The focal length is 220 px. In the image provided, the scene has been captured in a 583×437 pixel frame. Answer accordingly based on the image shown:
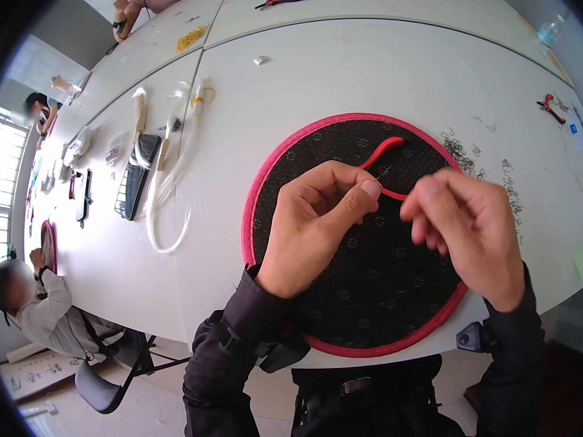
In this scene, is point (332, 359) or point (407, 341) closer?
point (407, 341)

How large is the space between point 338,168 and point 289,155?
0.349ft

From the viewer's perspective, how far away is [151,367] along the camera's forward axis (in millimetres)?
723

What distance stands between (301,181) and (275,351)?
0.170m

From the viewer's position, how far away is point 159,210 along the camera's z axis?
0.324 m

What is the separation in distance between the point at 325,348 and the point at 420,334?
117 mm

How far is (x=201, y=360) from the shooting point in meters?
0.206

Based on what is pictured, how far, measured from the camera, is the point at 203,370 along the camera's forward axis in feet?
0.656

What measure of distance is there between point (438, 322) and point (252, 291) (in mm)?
220

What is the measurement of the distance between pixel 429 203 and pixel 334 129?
17.4cm

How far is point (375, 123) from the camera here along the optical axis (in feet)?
0.829

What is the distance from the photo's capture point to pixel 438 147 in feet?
0.763

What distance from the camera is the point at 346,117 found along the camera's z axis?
0.862ft

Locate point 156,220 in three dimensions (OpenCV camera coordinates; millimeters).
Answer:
(-227, 1, 325)

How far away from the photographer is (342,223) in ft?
0.526

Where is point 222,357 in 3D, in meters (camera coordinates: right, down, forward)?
(-0.078, 0.148, 0.199)

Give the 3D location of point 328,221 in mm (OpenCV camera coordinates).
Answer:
(27, 2, 162)

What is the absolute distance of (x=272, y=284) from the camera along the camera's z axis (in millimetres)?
174

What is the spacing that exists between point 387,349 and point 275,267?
178 millimetres
